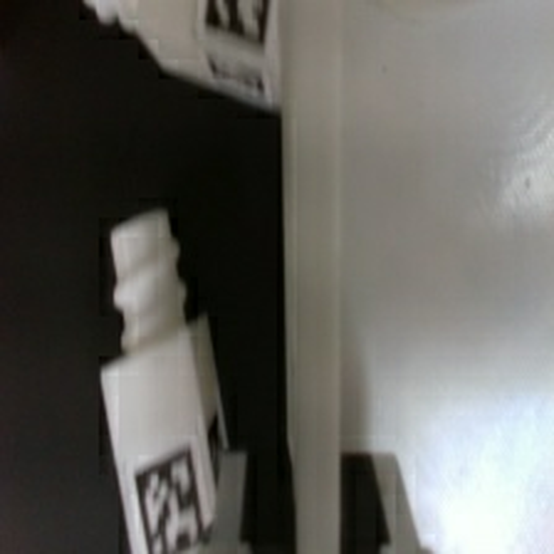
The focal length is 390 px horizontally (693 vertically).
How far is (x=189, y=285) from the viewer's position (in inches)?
6.17

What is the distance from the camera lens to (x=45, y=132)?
15.8 cm

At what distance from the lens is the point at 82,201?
158mm

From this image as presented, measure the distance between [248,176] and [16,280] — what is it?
9.7 centimetres

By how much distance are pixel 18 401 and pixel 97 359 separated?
3.4cm

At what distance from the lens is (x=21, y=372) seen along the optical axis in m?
0.16

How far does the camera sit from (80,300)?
15.8cm

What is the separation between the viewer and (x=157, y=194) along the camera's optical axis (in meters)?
0.16

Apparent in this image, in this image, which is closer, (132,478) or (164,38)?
(132,478)

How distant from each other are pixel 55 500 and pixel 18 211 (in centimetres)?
6.8

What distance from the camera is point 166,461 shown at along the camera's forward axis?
12.8 cm

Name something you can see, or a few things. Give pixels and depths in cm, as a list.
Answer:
- leg (164,396): 12.7 cm

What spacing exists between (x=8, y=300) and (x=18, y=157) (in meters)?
0.03

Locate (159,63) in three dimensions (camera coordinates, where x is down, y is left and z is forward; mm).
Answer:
(-47, 48, 156)

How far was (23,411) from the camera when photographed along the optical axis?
15.9 cm

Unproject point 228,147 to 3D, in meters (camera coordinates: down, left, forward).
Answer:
(-0.028, 0.021, 0.156)

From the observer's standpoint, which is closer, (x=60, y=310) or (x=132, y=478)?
(x=132, y=478)
